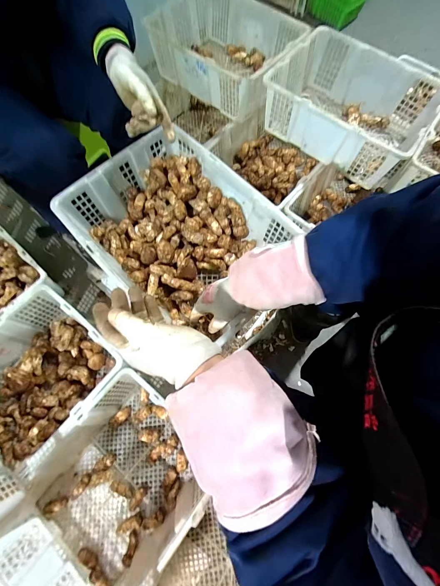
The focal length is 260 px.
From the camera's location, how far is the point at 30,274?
78.3 centimetres

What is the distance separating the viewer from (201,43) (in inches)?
45.38

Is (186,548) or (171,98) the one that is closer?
(186,548)

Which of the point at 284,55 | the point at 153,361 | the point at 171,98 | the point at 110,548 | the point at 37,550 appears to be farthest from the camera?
the point at 171,98

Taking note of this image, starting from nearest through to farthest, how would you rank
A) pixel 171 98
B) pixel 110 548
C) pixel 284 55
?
1. pixel 110 548
2. pixel 284 55
3. pixel 171 98

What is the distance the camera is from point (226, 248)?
25.44 inches

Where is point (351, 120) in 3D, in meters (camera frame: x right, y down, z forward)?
(0.465, -0.612, 0.916)

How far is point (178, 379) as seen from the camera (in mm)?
280

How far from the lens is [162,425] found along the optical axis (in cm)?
78.2

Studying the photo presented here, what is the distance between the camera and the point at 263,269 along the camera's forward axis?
1.262 ft

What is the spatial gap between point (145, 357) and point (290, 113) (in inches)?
34.85

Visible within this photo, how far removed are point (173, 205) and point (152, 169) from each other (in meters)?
0.122

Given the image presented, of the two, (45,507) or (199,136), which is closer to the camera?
(45,507)

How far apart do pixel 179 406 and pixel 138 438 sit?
641 millimetres

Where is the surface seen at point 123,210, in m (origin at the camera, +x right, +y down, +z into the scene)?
(-0.258, -0.222, 0.697)

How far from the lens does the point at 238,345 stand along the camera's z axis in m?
0.837

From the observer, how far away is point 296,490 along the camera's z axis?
0.729 ft

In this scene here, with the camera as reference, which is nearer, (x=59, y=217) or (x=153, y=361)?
(x=153, y=361)

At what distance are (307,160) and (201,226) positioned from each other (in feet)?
2.259

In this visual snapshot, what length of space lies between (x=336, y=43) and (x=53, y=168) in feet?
3.194

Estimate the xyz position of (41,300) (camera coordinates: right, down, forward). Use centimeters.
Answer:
(-53.6, 2.2, 77.9)

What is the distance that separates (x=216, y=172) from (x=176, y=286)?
0.936ft

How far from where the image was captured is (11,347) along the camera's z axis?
2.624 feet
